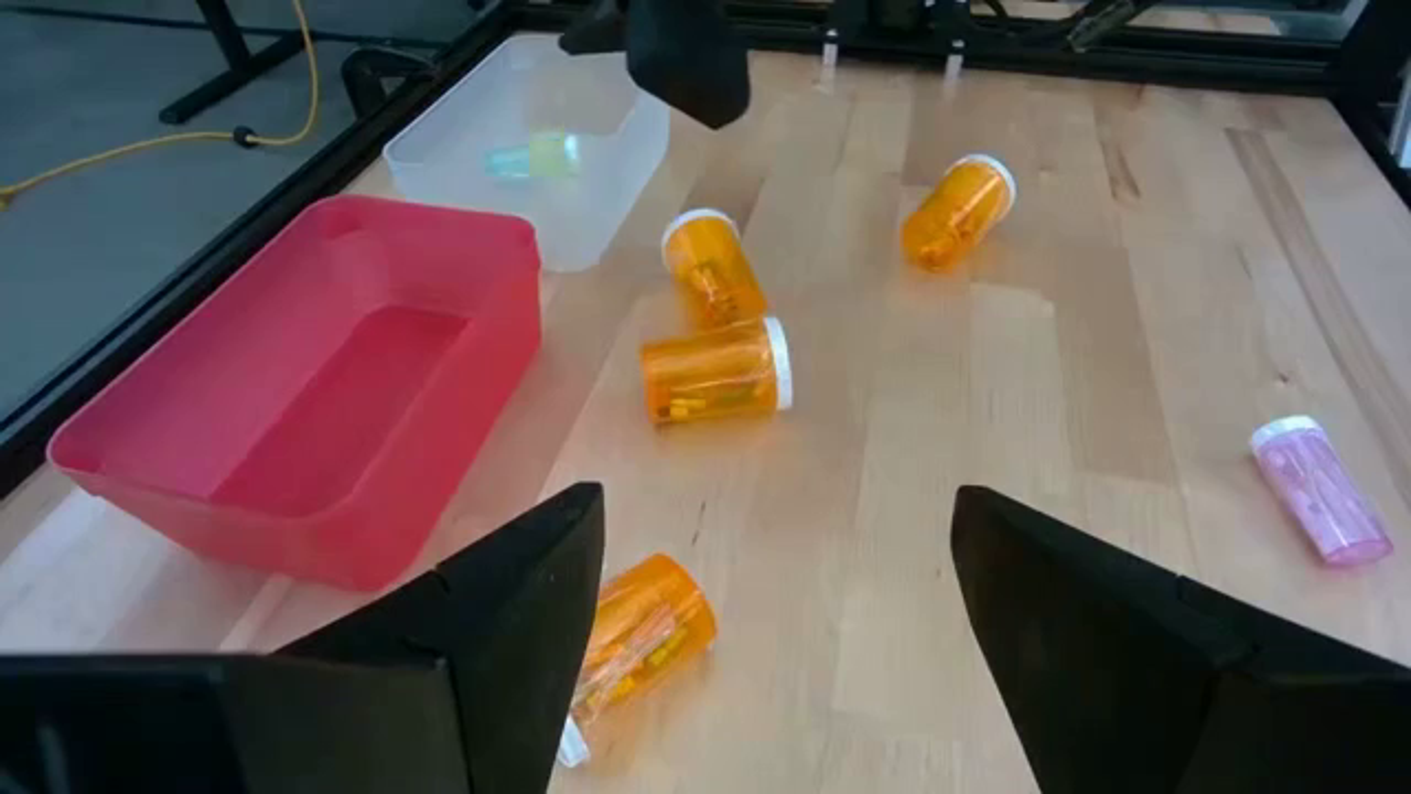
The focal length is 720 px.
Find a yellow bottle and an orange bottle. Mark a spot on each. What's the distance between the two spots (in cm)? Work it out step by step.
Yellow bottle: at (966, 206), depth ≈ 43.3 cm
Orange bottle: at (702, 254), depth ≈ 39.6 cm
Gap across the image ≈ 16.5 cm
Depth gap = 43.3 - 39.6 = 3.7 cm
Distance = √(gap across the image² + depth gap²) = √(16.5² + 3.7²) = 16.9 cm
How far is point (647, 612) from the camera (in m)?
0.26
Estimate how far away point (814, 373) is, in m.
0.38
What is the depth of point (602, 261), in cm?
45.4
